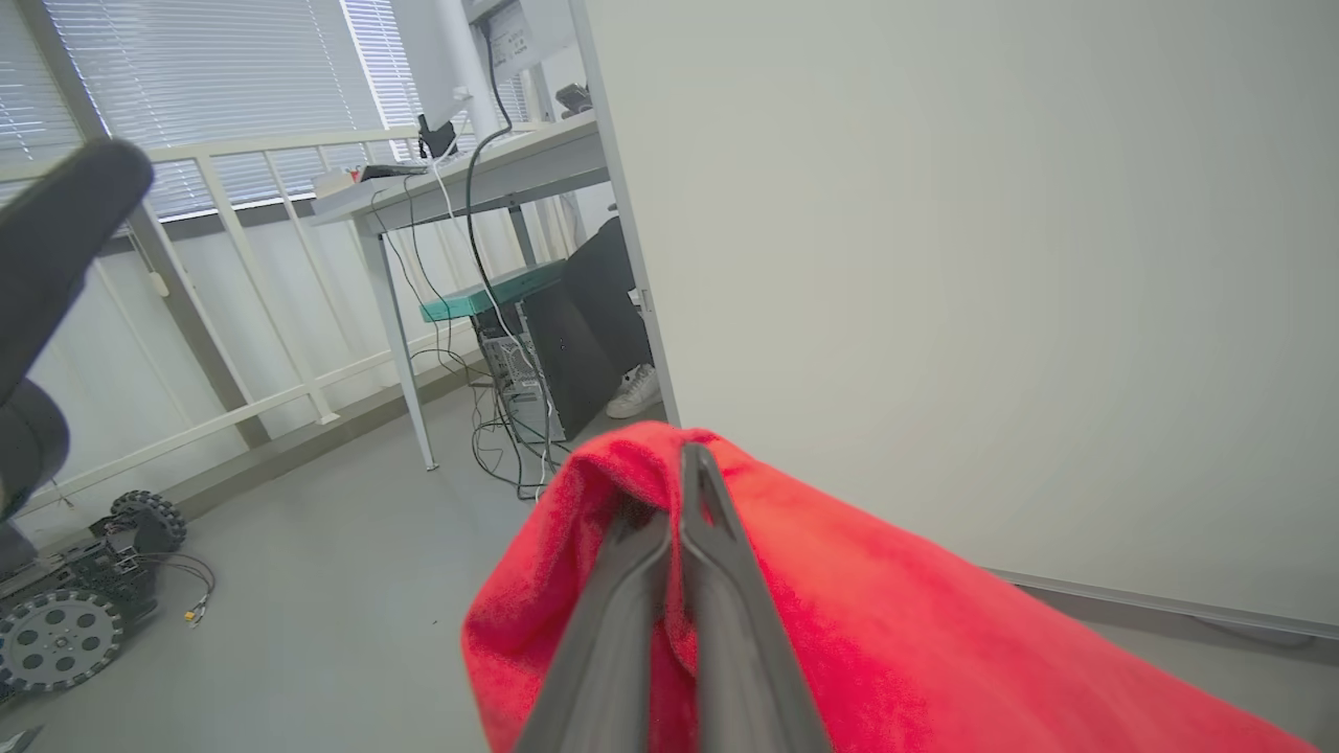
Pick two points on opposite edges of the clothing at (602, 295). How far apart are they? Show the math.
Actual size ≈ 42.0 cm
Opposite edges: (589, 240), (620, 372)
Size in pixels = √((620 - 589)² + (372 - 240)²) = 136 px
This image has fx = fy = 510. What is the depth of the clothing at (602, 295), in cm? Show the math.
Distance = focal length × actual size / size in pixels = 510 × 42.0 / 136 = 157.5 cm
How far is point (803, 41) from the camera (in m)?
0.544
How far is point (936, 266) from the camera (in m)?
0.580
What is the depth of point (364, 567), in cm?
124.7
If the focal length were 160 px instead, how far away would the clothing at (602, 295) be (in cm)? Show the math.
Distance = focal length × actual size / size in pixels = 160 × 42.0 / 136 = 49.4 cm
